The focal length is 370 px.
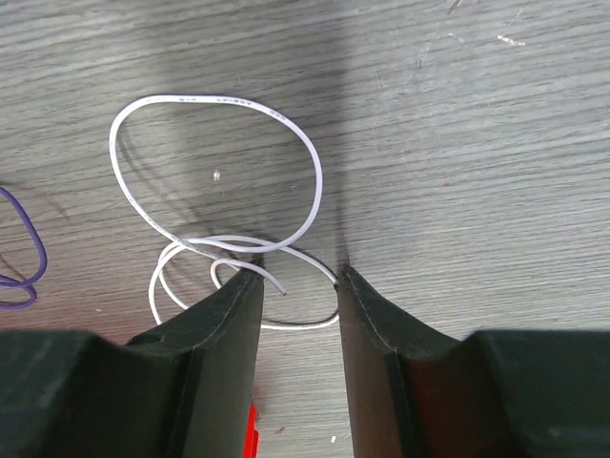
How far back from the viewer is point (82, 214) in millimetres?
134

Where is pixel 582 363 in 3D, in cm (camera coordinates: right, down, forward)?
(2.5, 1.2, 3.3)

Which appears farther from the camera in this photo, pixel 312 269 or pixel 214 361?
pixel 312 269

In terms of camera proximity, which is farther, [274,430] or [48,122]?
[274,430]

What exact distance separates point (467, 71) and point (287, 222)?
2.94 inches

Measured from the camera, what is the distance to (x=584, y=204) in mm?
132

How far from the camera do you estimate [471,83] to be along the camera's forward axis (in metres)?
0.11

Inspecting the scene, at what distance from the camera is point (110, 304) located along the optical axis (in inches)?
6.39

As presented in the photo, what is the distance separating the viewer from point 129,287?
0.16 metres

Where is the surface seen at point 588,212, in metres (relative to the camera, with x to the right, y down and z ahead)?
(0.102, -0.006, 0.134)

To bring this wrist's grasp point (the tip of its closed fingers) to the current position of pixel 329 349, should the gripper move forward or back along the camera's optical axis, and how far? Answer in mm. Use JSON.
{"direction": "forward", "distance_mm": 31}

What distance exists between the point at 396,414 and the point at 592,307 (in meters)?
0.15

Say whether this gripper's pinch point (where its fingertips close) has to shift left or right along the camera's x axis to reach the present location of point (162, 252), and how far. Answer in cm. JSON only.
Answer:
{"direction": "left", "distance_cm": 5.3}

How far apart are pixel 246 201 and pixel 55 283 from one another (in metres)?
0.09

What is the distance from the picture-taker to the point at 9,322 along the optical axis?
0.17m

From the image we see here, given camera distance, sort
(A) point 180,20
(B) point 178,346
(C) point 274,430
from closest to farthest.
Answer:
(B) point 178,346 < (A) point 180,20 < (C) point 274,430

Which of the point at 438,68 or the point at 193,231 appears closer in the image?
the point at 438,68

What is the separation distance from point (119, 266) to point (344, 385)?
128mm

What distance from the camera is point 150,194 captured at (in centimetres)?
12.9

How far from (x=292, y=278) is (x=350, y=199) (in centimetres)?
4.3

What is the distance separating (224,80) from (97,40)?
0.115 feet

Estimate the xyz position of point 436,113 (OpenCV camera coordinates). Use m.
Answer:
(0.039, -0.035, 0.113)

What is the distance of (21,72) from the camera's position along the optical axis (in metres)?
0.10

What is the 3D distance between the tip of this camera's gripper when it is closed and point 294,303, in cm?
1.9

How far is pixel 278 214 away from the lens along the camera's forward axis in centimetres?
13.5

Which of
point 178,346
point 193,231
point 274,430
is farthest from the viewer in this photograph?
point 274,430

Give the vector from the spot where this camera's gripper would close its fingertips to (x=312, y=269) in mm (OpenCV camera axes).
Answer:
(5, -2, 1)
